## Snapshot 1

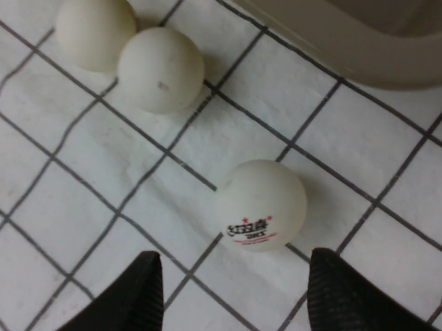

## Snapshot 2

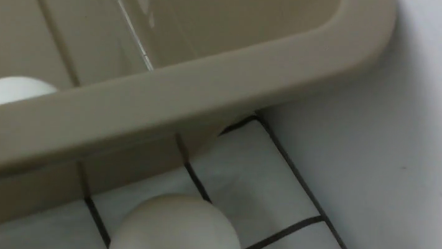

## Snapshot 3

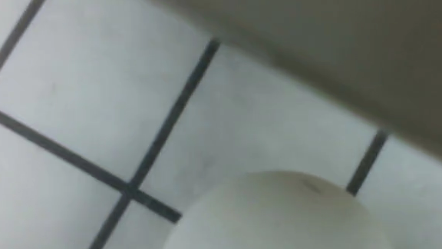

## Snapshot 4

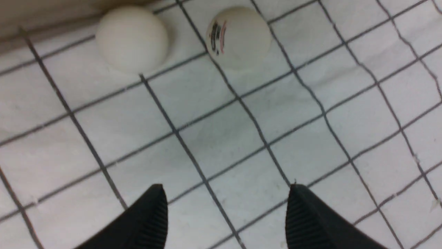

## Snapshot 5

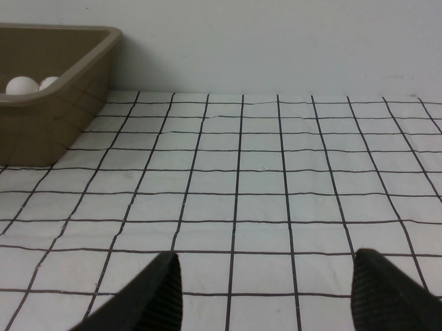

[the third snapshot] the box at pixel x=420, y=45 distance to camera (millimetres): 47
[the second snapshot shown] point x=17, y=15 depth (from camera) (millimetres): 231
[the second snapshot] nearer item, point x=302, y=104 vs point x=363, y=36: point x=363, y=36
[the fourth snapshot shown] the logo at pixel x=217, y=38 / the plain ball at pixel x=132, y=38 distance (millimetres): 48
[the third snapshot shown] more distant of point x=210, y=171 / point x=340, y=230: point x=210, y=171
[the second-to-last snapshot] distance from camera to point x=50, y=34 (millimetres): 192
